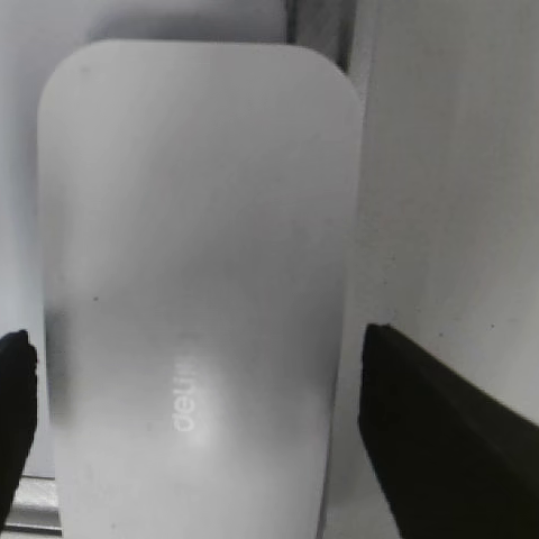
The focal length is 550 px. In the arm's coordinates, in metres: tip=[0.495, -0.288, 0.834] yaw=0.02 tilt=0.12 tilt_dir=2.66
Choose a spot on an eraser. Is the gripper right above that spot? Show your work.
Eraser: at (193, 292)
Going straight down, the gripper lands at: (196, 364)
Error right in the picture ≈ 0.000 m
Error up in the picture ≈ 0.020 m
Picture right, in the arm's axes = (cos(yaw), sin(yaw)) = (cos(0.02), sin(0.02)) = (1.000, 0.020)
Picture up, in the arm's axes = (-sin(yaw), cos(yaw)) = (-0.020, 1.000)
Move = error right * picture right + error up * picture up = 0.000 * (1.000, 0.020) + 0.020 * (-0.020, 1.000) = (0.000, 0.020) m
New position = tip + move = (0.495, -0.288) + (0.000, 0.020) = (0.495, -0.268) m
Distance to move = sqrt(0.000^2 + 0.020^2) = 0.02000 m
Lined up (within 0.02 m)? 0.02000 >= 0.02, so no
